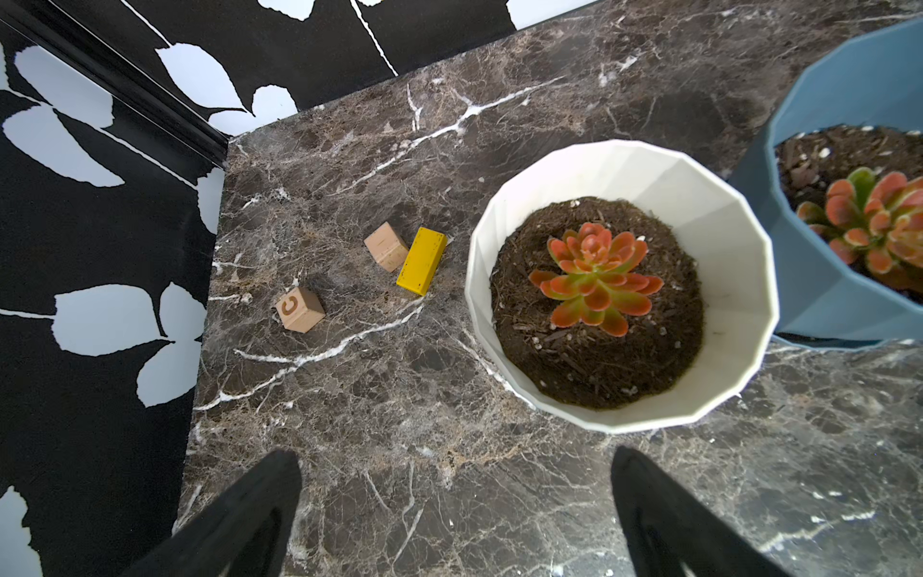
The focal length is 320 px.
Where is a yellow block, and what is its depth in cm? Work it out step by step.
Position in the image: (421, 263)
Endpoints: (410, 290), (434, 231)
Apparent size = √((434 - 410)² + (290 - 231)²) = 64 px
True size ≈ 5.9 cm
Distance from the camera = focal length · true size / apparent size = 320 · 5.9 / 64 = 29.5 cm
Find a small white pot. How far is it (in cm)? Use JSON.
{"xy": [655, 177], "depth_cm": 17.9}
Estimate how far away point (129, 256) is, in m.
0.369
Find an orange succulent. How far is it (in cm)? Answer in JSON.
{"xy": [601, 291], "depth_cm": 17.1}
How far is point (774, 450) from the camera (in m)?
0.216
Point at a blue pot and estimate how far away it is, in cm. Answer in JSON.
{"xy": [822, 303], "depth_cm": 15.4}
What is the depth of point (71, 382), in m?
0.307
